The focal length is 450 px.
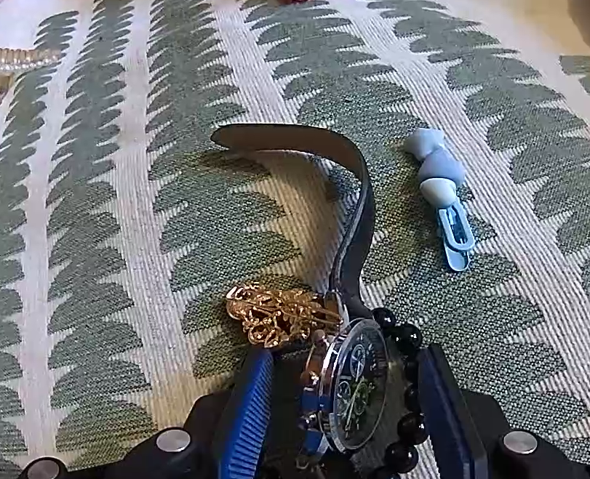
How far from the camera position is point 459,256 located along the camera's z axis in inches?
5.41

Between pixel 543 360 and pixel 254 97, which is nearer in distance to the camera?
pixel 543 360

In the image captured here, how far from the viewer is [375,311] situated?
0.134m

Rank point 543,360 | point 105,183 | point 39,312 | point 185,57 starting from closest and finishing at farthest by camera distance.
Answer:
point 543,360 < point 39,312 < point 105,183 < point 185,57

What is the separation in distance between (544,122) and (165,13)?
25.9 cm

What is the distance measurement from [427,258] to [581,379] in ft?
0.208

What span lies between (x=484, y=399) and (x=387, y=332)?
46 millimetres

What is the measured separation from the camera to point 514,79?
172 millimetres

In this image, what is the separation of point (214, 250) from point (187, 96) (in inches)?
3.41

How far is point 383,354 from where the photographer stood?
0.393ft

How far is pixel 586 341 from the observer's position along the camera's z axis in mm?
115

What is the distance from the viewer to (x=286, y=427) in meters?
0.124

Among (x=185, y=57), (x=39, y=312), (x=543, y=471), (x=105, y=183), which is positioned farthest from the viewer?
(x=185, y=57)

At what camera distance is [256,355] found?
0.111 m

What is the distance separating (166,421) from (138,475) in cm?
6.8

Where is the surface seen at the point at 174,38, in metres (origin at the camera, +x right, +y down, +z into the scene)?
(-0.076, -0.121, 0.249)

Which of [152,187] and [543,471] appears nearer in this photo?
[543,471]

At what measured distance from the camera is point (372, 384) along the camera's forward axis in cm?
11.5

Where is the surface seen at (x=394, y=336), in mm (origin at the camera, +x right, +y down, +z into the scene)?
(29, 29, 129)

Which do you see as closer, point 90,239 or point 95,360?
point 95,360

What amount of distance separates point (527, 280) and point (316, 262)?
0.069m

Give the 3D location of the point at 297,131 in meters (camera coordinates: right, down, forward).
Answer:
(0.001, -0.037, 0.152)

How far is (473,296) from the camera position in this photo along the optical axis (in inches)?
5.19
